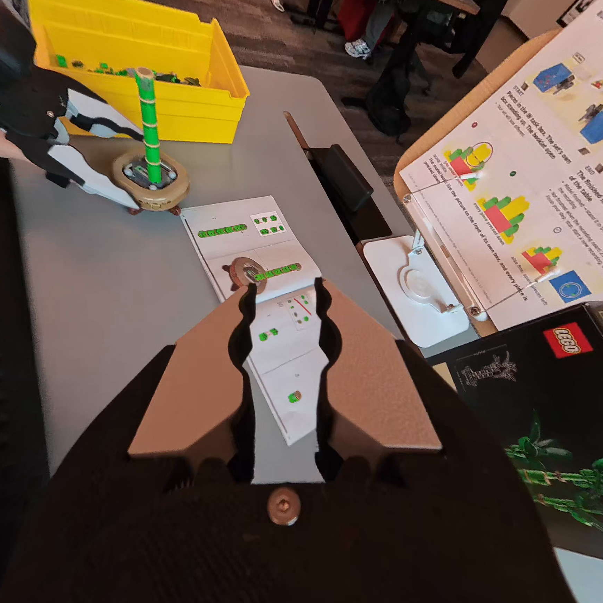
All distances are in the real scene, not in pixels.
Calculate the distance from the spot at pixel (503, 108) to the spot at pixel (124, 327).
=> 54.6 cm
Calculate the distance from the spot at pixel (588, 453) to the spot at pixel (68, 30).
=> 87.5 cm
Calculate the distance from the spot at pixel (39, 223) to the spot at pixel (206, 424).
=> 45.5 cm
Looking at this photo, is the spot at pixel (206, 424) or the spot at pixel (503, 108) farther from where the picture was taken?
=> The spot at pixel (503, 108)
